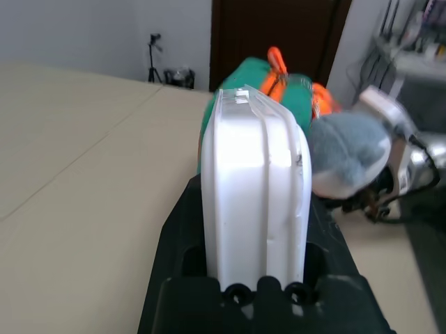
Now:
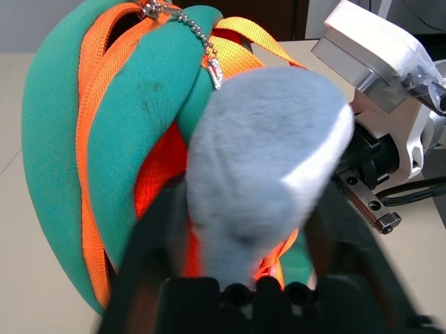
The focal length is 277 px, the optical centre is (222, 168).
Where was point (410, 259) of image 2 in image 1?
[389, 281]
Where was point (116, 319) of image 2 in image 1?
on the gripper
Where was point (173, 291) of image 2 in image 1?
on the gripper
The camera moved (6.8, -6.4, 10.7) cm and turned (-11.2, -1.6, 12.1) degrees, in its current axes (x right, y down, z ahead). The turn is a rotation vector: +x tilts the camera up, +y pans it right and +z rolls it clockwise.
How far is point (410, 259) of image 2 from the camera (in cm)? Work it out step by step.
Match in image 1: (389, 281)
Lens distortion: small
Corrected for the turn = (389, 281) rotated by (11.2, 1.6, -12.1) degrees = (406, 187)
Shift in y = 187 - 259 = -72 px
Pixels from centre = 187 - 168 = 19 px
Depth = (focal length × move down - pixels from centre × move ahead) / shift = (277 × (-6.4) - 19 × 10.7) / (-72) = (-1772.8 - 203.3) / (-72) = -1976.1 / (-72) = 27.4 cm
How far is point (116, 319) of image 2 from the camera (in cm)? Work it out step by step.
Match in image 1: it moves with the camera, so can't triangulate
Estimated depth ≈ 6.0 cm
